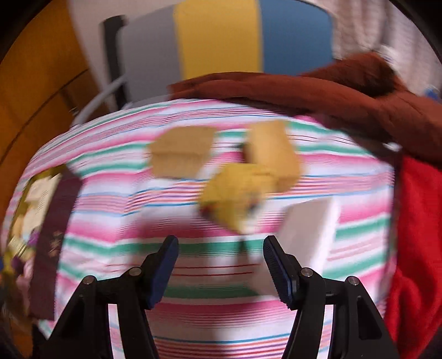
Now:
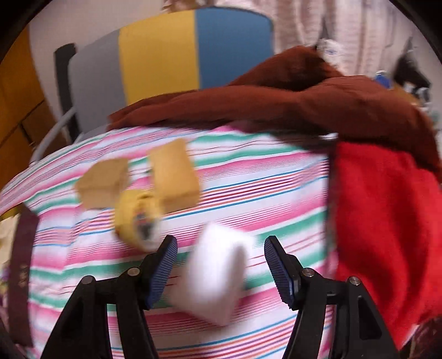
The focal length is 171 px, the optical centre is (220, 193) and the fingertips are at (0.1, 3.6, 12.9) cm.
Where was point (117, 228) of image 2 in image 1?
[206, 203]
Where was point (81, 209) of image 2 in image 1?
[144, 177]
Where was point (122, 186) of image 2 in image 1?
[205, 157]
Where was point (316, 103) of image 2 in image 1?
[392, 115]
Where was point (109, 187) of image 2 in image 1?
[196, 156]
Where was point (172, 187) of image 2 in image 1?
[277, 168]
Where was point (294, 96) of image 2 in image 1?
[374, 103]
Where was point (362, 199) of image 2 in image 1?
[420, 213]
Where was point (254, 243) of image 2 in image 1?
[334, 237]
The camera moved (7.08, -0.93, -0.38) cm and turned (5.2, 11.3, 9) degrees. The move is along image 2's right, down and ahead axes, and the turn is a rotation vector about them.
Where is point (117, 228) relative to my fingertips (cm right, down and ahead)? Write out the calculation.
In image 1: (206, 203)
Lens distortion: too large to triangulate
Depth ≈ 14.9 cm
Right of the camera ≈ -10.6 cm
Down from the camera ≈ 3.6 cm
Offset = (right, down, depth) − fingertips = (-10.6, 3.6, 14.9) − (0.1, 3.6, 12.9) = (-10.7, 0.0, 2.0) cm
Between the fingers? no
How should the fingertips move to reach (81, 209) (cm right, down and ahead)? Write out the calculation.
In image 1: (144, 177)
Lens distortion: too large to triangulate
Depth ≈ 20.3 cm
Right of the camera ≈ -22.0 cm
Down from the camera ≈ 2.5 cm
Offset = (right, down, depth) − fingertips = (-22.0, 2.5, 20.3) − (0.1, 3.6, 12.9) = (-22.1, -1.1, 7.4) cm
Between the fingers? no
